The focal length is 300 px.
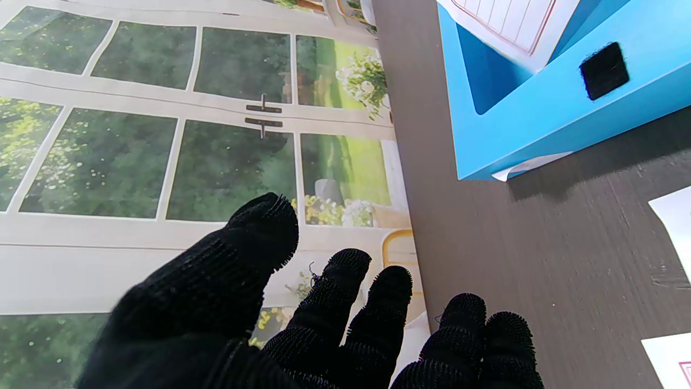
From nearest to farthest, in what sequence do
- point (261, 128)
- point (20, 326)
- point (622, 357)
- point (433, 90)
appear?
point (622, 357) < point (20, 326) < point (433, 90) < point (261, 128)

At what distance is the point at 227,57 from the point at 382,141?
0.358 meters

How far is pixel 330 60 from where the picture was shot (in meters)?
0.674

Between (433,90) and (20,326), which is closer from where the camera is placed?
(20,326)

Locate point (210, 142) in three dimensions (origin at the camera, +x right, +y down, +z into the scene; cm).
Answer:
(-21.9, -10.9, 50.7)

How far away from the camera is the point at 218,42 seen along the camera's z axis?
1.987 ft

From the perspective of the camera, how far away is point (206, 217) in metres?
0.453

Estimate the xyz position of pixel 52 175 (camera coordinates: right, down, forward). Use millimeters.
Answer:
(-402, -44, 410)

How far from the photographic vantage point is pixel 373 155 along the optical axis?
0.590 metres

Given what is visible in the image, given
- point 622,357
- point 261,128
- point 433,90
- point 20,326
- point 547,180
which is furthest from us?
point 261,128

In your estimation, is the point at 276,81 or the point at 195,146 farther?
the point at 276,81

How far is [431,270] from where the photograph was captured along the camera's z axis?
0.472 meters

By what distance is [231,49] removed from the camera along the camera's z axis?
0.607 m

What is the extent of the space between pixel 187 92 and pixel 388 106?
1.331 ft

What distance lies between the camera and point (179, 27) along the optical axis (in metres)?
0.593

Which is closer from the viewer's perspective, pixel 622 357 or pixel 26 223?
pixel 622 357

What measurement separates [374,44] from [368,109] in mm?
219

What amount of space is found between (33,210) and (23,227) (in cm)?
2.4

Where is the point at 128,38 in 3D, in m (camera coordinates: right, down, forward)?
(-0.391, -0.315, 0.548)

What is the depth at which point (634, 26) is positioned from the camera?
14.9 cm

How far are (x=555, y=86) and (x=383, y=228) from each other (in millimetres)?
355

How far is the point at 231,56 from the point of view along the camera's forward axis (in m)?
0.600
